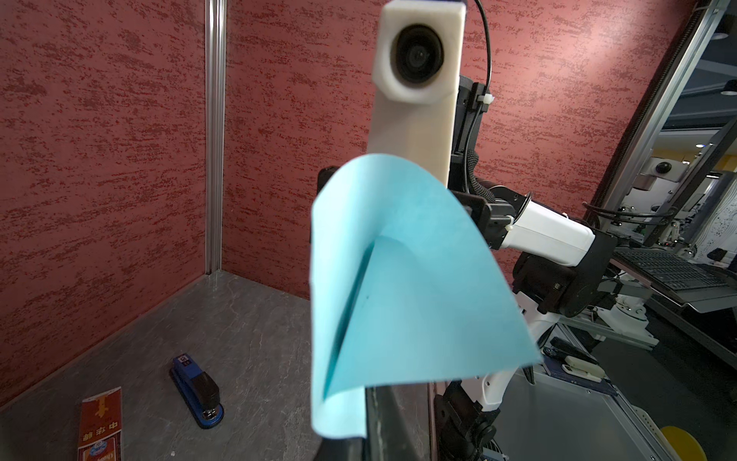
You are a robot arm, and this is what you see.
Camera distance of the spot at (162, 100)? 580 millimeters
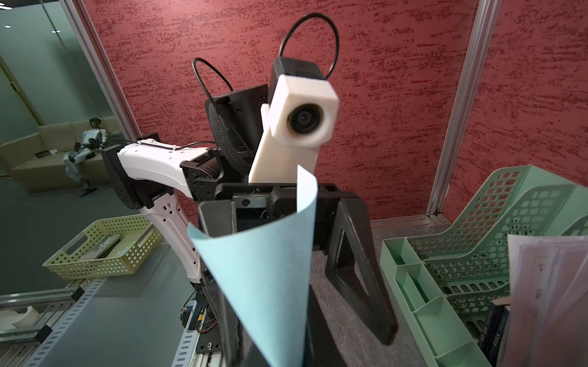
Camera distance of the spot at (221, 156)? 254 millimeters
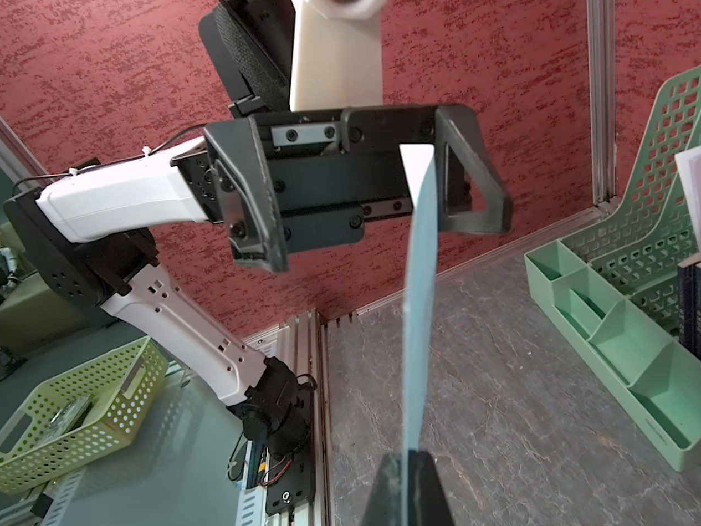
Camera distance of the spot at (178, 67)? 645 millimeters
